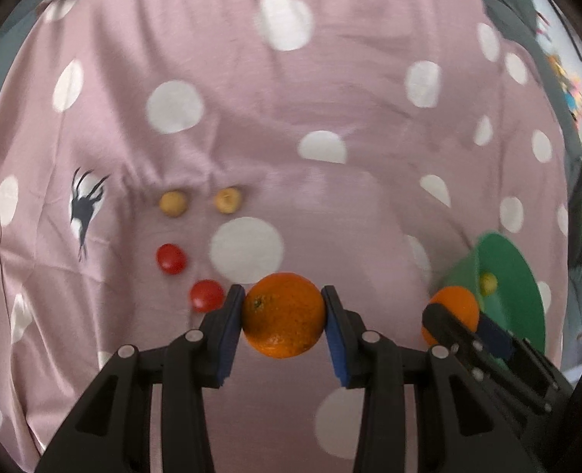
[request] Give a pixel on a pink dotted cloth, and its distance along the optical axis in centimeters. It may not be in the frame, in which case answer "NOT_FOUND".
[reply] (323, 97), 24.9 cm
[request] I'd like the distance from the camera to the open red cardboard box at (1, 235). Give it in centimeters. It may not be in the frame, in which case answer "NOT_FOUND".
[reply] NOT_FOUND
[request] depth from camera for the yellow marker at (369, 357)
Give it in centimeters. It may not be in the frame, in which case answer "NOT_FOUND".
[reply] NOT_FOUND
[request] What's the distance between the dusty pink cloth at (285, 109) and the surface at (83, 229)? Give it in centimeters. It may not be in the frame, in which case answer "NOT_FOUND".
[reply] Roughly 26.5 cm.
